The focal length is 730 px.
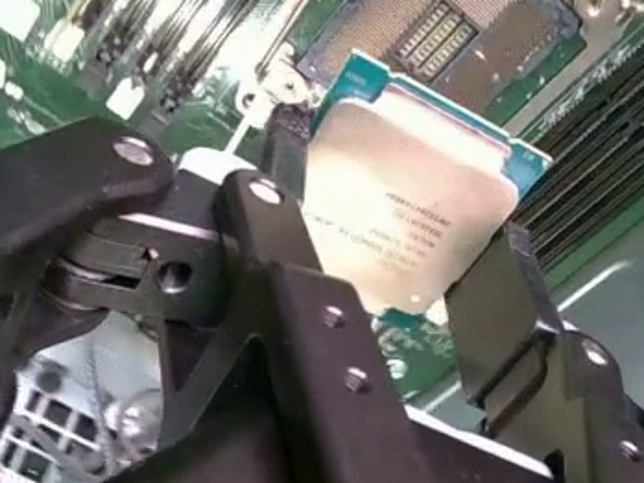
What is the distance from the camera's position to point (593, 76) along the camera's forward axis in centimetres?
20.3

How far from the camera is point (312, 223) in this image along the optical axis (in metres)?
0.148

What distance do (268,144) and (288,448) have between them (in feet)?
0.249

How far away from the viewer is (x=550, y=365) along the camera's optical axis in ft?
0.391

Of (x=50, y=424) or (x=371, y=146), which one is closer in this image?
(x=371, y=146)

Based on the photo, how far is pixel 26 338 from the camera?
9.8 centimetres

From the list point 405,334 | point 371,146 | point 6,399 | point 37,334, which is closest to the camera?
point 6,399

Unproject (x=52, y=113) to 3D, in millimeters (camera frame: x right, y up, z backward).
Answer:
(-79, 38, -217)

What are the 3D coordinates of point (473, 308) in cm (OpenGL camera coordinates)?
(3.1, -1.4, -14.9)

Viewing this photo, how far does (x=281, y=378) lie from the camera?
0.079 m

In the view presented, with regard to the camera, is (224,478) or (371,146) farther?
(371,146)

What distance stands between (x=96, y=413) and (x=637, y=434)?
247 mm

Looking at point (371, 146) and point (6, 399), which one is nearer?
point (6, 399)

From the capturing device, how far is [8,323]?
3.49 inches

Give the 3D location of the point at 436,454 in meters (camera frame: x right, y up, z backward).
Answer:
(0.014, -0.025, -0.086)

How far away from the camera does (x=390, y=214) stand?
0.486ft

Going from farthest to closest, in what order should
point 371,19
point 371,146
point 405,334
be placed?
point 405,334, point 371,19, point 371,146

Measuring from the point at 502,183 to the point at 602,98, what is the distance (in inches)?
3.21

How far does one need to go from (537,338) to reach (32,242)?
0.084m

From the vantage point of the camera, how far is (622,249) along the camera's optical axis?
0.231 metres

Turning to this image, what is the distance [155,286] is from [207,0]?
0.112 m

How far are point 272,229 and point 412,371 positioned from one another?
0.179m

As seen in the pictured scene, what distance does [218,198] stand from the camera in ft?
0.371
